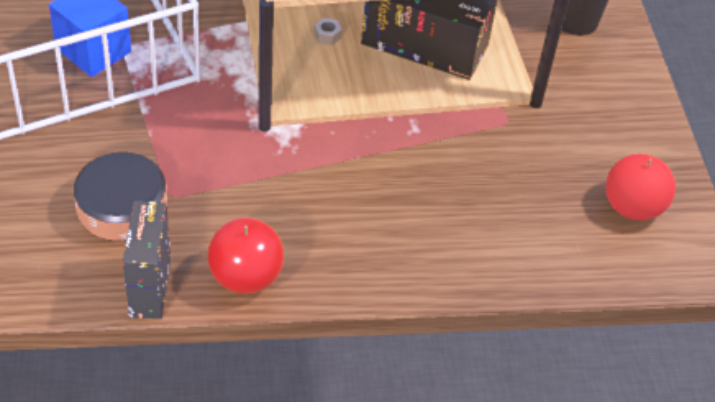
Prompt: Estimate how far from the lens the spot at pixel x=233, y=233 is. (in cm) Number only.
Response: 105.7

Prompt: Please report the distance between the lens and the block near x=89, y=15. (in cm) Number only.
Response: 121.7

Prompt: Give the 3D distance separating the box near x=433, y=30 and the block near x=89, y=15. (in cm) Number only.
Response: 34.8

